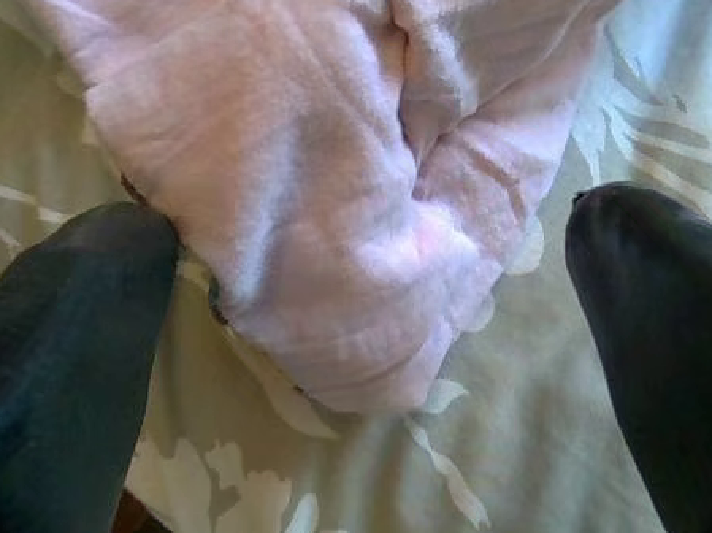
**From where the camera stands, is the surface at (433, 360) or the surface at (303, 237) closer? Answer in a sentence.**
The surface at (303, 237) is in front.

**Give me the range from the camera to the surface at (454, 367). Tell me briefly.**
Roughly 13.9 centimetres.

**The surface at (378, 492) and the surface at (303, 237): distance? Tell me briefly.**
approx 7.4 centimetres

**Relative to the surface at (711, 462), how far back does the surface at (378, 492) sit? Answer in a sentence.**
The surface at (378, 492) is 7.4 centimetres farther back.

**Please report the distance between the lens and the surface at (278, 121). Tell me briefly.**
Maybe 8.5 centimetres.

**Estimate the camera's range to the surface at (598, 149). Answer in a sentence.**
I'd estimate 14.9 centimetres.

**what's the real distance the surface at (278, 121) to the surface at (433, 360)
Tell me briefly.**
Approximately 5.3 centimetres.

